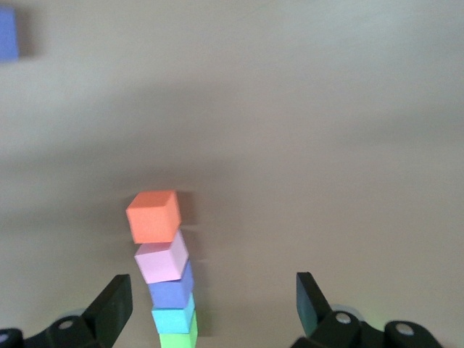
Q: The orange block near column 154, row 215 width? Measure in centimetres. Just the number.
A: 8.5
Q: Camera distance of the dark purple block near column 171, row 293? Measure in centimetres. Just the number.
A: 47.9
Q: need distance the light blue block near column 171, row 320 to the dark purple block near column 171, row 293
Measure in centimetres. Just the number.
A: 6.3
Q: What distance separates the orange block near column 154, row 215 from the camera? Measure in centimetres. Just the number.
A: 42.8
